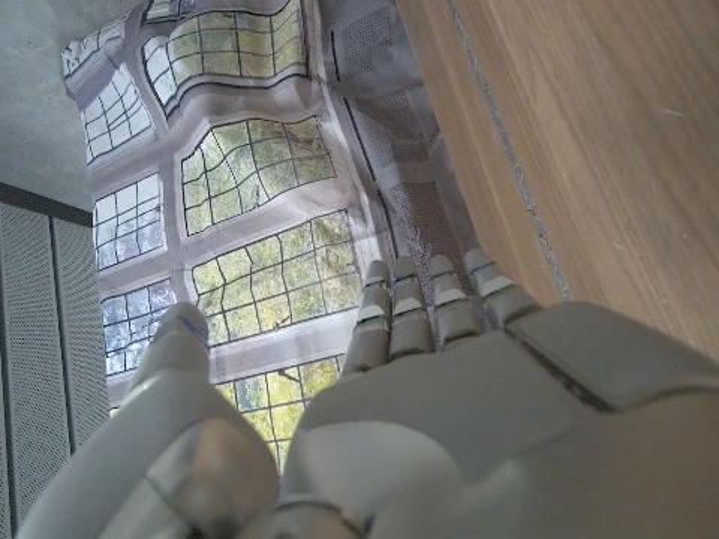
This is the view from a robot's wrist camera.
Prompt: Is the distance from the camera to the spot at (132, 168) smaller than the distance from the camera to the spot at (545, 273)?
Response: No.

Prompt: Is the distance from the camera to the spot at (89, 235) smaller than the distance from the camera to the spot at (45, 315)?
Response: No.

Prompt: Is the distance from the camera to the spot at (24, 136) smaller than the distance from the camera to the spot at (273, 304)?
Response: No.

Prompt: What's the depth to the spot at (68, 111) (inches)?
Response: Looks like 42.9 inches.

